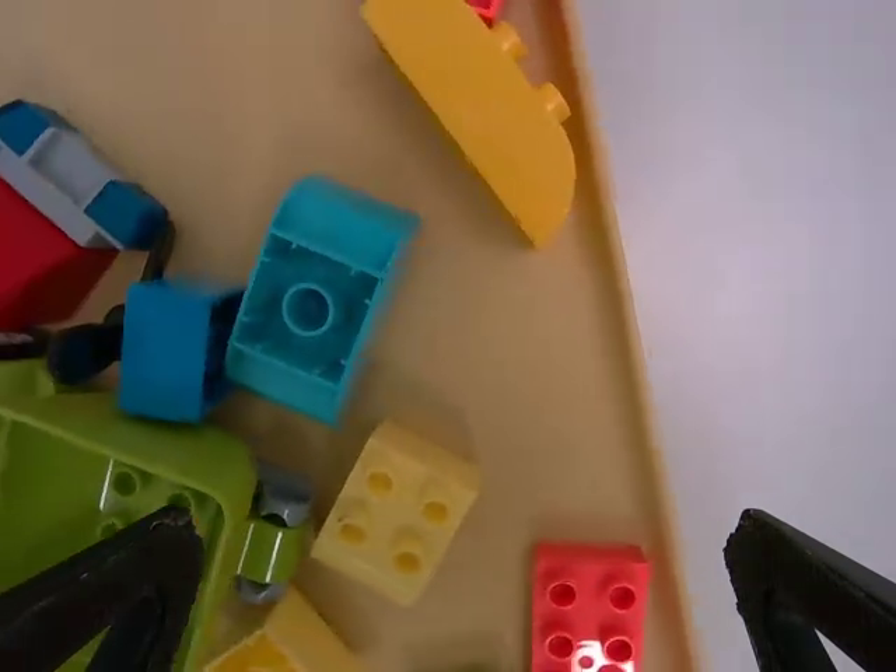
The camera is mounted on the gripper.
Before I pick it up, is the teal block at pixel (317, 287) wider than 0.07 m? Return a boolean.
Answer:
false
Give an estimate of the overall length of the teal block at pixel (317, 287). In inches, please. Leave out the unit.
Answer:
2.3
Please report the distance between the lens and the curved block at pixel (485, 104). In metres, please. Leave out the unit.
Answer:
0.115
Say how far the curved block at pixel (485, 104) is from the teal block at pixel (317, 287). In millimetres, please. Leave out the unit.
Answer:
58
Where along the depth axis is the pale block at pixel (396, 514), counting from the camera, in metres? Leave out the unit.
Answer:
0.145
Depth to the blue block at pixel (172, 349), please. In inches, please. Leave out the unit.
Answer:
5.1
